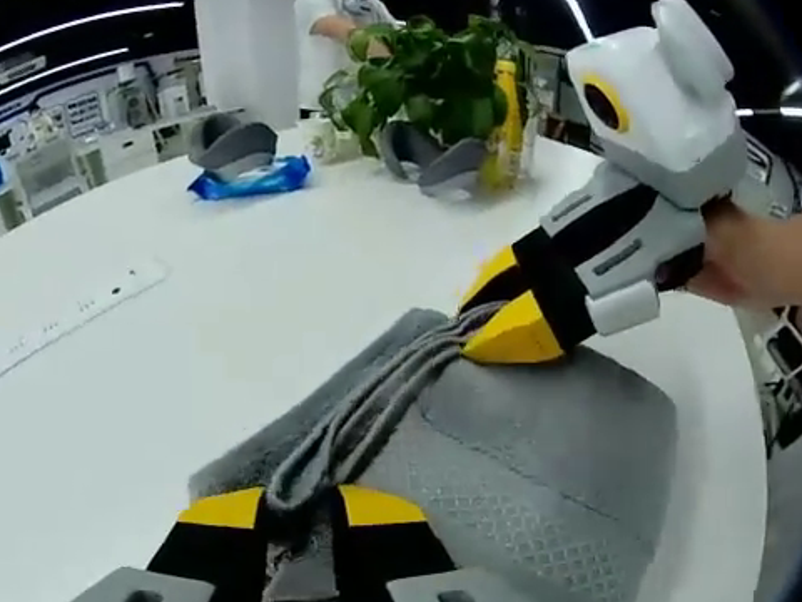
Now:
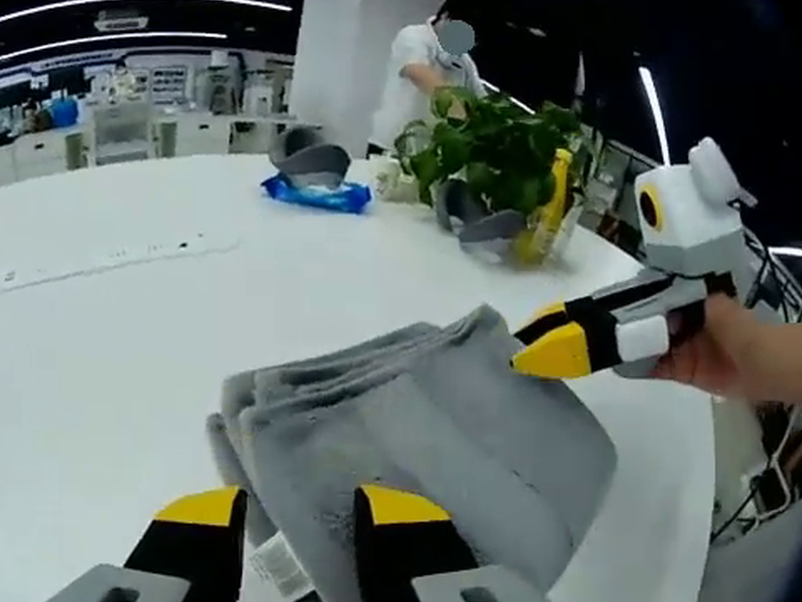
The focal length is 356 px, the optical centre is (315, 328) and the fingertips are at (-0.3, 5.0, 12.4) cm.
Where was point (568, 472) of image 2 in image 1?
[616, 461]
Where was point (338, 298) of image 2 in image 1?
[299, 302]
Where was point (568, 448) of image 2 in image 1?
[610, 433]
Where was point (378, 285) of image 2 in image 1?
[342, 268]
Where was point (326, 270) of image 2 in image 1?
[278, 269]
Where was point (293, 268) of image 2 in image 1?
[240, 279]
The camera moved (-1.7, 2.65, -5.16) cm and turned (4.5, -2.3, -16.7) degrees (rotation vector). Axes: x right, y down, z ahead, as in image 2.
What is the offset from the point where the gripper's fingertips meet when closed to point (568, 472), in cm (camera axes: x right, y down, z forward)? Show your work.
Same point in image 1: (616, 461)
Lens distortion: too large to triangulate
Depth by eye ~ 14.0 cm
Right of the camera ~ 13.4 cm
Down from the camera ~ 7.6 cm
From the fingertips = (right, down, depth) - fingertips = (13.4, 7.6, 14.0) - (-0.3, 5.0, 12.4) = (13.7, 2.6, 1.6) cm
Would closing now pinch that exact spot? no
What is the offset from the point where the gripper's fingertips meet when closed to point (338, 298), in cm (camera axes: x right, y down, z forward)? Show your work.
Same point in image 1: (299, 302)
Lens distortion: small
Corrected for the turn = (299, 302) rotated by (-4.5, 2.3, 16.7) degrees = (317, 328)
Parallax in y = 328 - 298 = 30 px
Pixels from centre = 328 - 328 = 0 px
Depth = (focal length * move down - pixels from centre * move ahead) / parallax = (356 * 2.65 - 0 * (-5.16)) / 30 = (943.4 - 0) / 30 = 943.4 / 30 = 31.4 cm
Right of the camera = (x - centre x) * depth / focal length = (338 - 315) * 31.4 / 356 = 2.0 cm
Down from the camera = (y - centre y) * depth / focal length = (298 - 328) * 31.4 / 356 = -2.6 cm
From the fingertips = (right, down, depth) - fingertips = (2.0, -2.6, 31.4) - (-0.3, 5.0, 12.4) = (2.3, -7.6, 19.0) cm
Would closing now pinch that exact spot? no
